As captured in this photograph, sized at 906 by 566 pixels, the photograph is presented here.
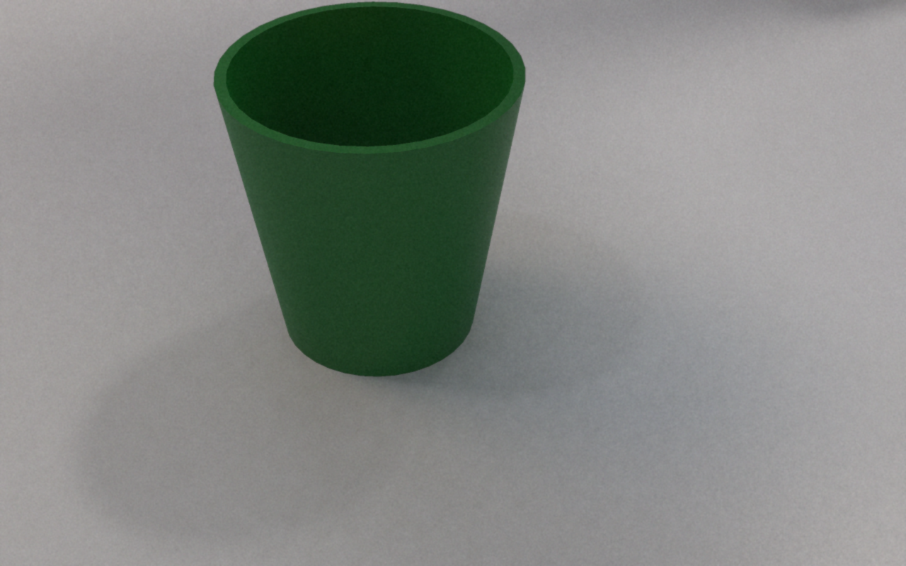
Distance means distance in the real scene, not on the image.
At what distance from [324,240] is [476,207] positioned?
0.125ft

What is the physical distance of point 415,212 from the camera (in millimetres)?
292

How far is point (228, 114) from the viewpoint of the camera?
29.0 centimetres

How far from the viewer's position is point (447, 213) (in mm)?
298

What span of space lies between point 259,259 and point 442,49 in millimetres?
88

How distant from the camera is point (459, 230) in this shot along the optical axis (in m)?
0.305

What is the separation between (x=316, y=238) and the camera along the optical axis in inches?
11.77

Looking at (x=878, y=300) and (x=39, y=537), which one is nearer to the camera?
(x=39, y=537)

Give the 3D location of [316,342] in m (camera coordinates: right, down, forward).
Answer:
(-0.036, 0.016, 0.331)

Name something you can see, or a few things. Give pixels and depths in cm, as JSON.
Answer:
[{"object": "cup", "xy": [379, 212], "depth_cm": 29.0}]

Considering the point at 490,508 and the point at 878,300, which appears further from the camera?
the point at 878,300

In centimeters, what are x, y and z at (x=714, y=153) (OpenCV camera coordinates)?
(9.0, -4.5, 42.4)

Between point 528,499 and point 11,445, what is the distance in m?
0.131

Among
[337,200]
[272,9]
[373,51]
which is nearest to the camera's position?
[337,200]

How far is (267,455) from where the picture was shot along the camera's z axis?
1.020ft

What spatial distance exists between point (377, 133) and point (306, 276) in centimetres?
6.0

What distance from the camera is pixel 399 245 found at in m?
0.299

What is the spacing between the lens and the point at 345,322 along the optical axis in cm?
31.9
